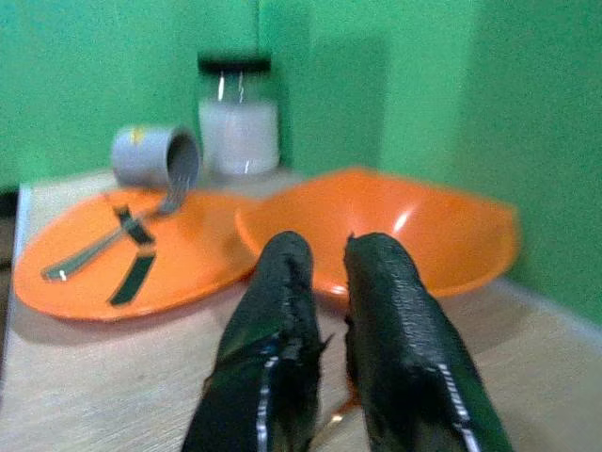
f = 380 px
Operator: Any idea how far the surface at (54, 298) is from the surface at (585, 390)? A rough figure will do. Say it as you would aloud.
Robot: three hundred twenty-six millimetres
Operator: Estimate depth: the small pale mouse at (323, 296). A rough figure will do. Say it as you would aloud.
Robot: not found
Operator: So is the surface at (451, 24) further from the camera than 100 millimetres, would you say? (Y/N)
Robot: Y
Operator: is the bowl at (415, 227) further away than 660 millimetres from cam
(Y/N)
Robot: N
